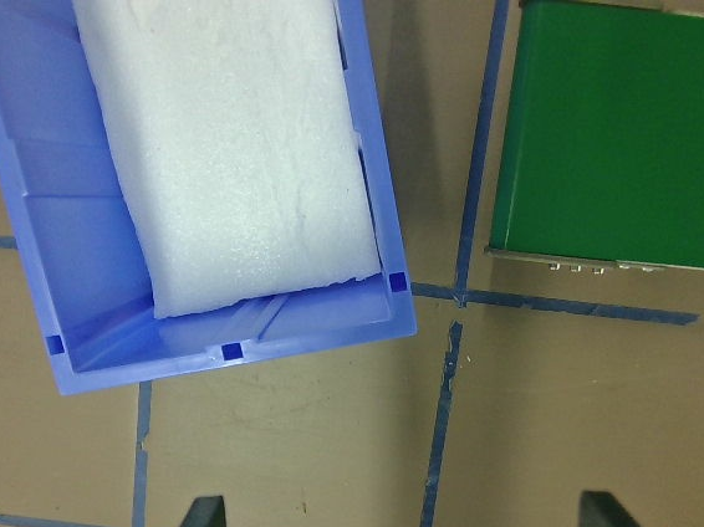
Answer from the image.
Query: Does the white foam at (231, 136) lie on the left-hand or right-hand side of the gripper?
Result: Left.
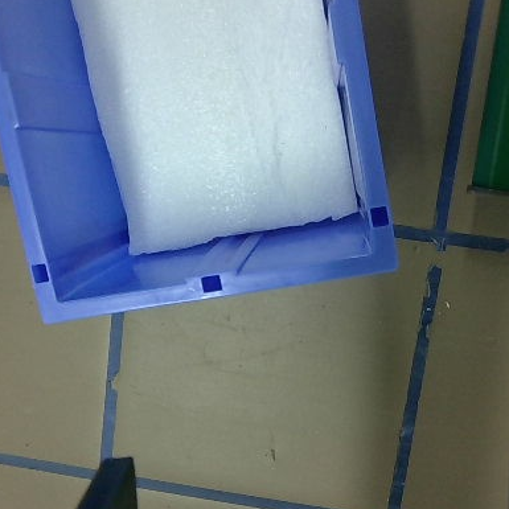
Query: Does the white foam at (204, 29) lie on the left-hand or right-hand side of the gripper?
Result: Left.
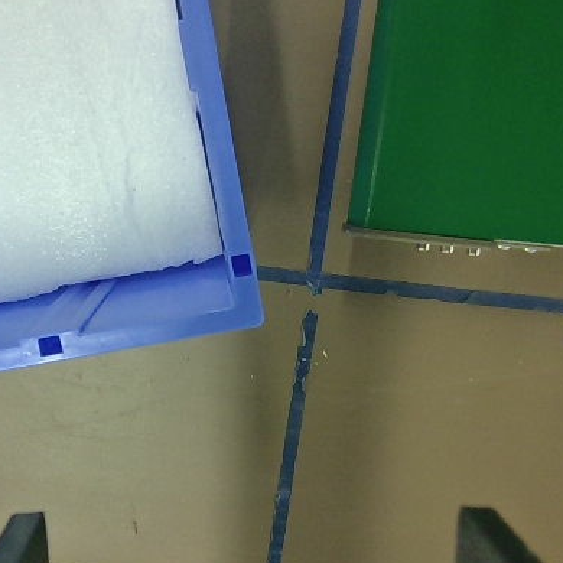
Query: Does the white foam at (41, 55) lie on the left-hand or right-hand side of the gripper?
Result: Left.
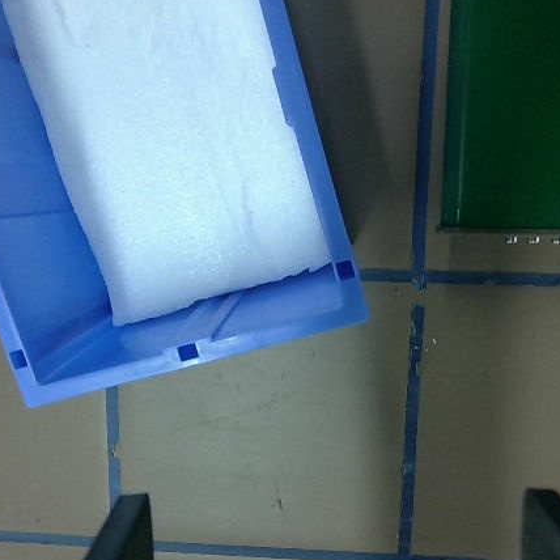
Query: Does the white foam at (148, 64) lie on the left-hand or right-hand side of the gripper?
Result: Left.
